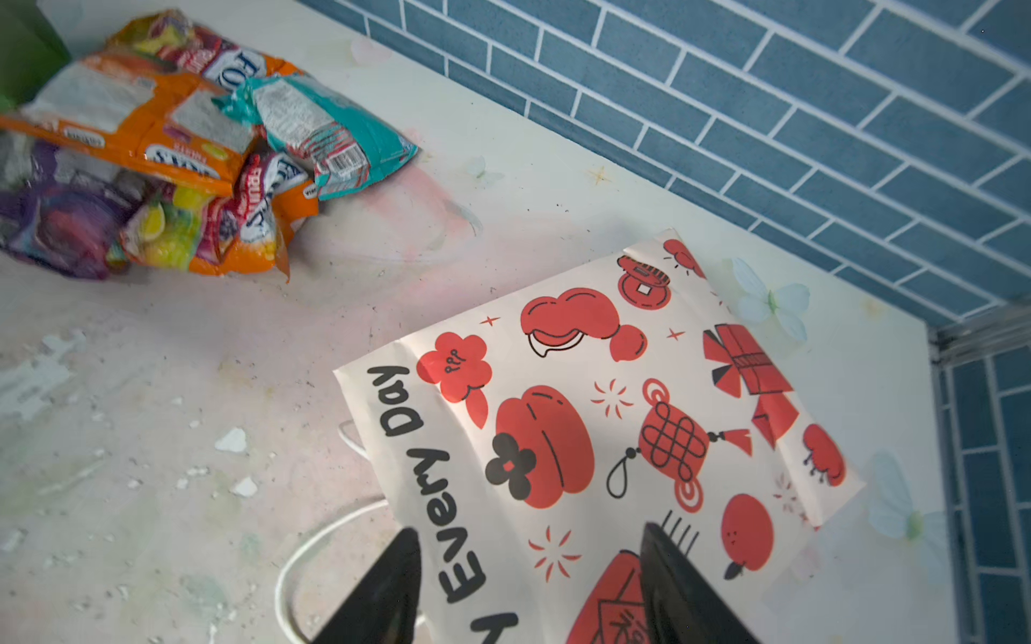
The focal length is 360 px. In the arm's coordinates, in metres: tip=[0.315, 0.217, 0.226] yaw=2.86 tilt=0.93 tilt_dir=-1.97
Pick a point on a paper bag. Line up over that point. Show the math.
Paper bag: pixel (588, 410)
Where the gripper would land: (477, 533)
Gap right in the image ≈ 0.054 m
Gap up in the image ≈ 0.059 m
Image right, in the arm's axes = (cos(yaw), sin(yaw)) = (cos(2.86), sin(2.86)) = (-0.961, 0.278)
Image up, in the arm's axes = (-sin(yaw), cos(yaw)) = (-0.278, -0.961)
Move = gap right * image right + gap up * image up = 0.054 * (-0.961, 0.278) + 0.059 * (-0.278, -0.961) = (-0.068, -0.042) m
Goal = tip + move = (0.315, 0.217) + (-0.068, -0.042) = (0.247, 0.175) m
Distance to move = sqrt((-0.068)^2 + (-0.042)^2) = 0.080 m
Lined up already (within 0.02 m)? 0.080 >= 0.02, so no
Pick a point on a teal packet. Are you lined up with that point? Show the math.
Teal packet: pixel (317, 126)
Where the gripper would land: (477, 533)
Gap right in the image ≈ -0.160 m
Gap up in the image ≈ 0.304 m
Image right, in the arm's axes = (cos(yaw), sin(yaw)) = (cos(2.86), sin(2.86)) = (-0.961, 0.278)
Image up, in the arm's axes = (-sin(yaw), cos(yaw)) = (-0.278, -0.961)
Move = gap right * image right + gap up * image up = -0.160 * (-0.961, 0.278) + 0.304 * (-0.278, -0.961) = (0.069, -0.337) m
Goal = tip + move = (0.315, 0.217) + (0.069, -0.337) = (0.384, -0.120) m
Distance to move = sqrt(0.069^2 + (-0.337)^2) = 0.344 m
Lined up (within 0.02 m)? 0.344 >= 0.02, so no
